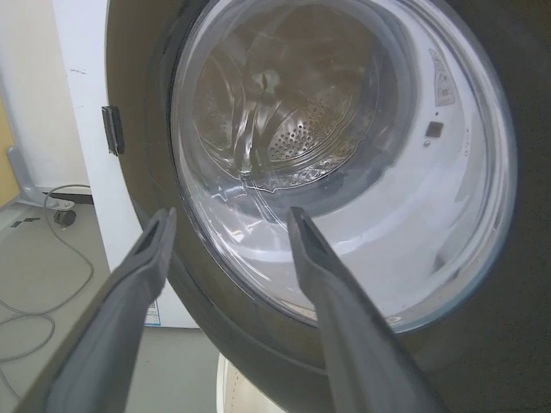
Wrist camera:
**Question:** Which is more close to camera, point (86,84) or point (14,154)?
**Answer:** point (86,84)

**Question:** Could you estimate how far point (42,141) is from the camera, in mm?
**Answer:** around 828 millimetres

**Question:** I want to know how far point (42,141) is from point (86,84). In mm, please.
**Answer:** around 749 millimetres

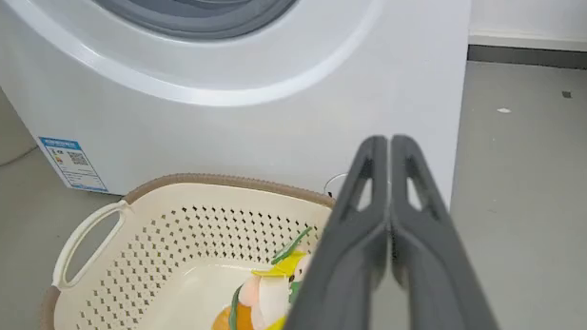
**Question:** Which is more close to camera, point (584,251) or point (361,17)?
**Answer:** point (361,17)

**Question:** Could you estimate how far point (377,9) is from the camera, in mm?
**Answer:** around 429 millimetres

**Question:** I want to know how far point (227,62) is from point (134,182). In mm, please.
**Answer:** around 292 millimetres

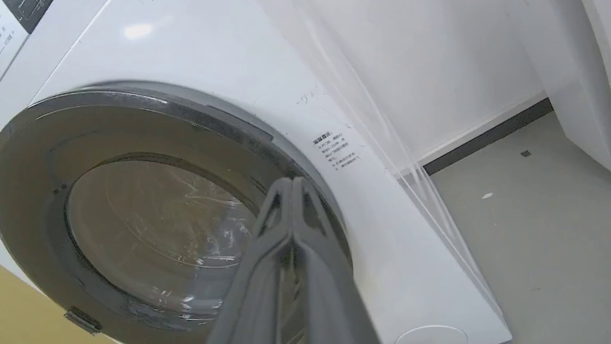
**Question:** Which is more close to camera, point (366,181) or point (433,2)?
**Answer:** point (366,181)

**Question:** Could you estimate how far point (261,154) is from the camera, in mm?
**Answer:** around 306 millimetres

**Question:** I want to know how far point (350,222) is from point (261,154). In mm, please.
**Answer:** around 155 millimetres

